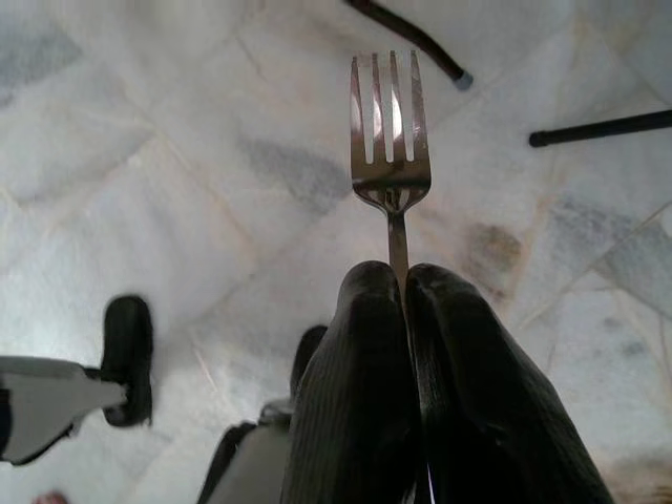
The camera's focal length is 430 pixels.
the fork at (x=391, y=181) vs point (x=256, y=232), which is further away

point (x=256, y=232)

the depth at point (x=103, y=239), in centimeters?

66 centimeters

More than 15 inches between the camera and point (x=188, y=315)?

yep

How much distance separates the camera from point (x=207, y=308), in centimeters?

65 centimeters

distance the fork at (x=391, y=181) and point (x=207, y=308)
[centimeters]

58 centimeters

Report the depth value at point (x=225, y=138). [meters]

0.67 meters

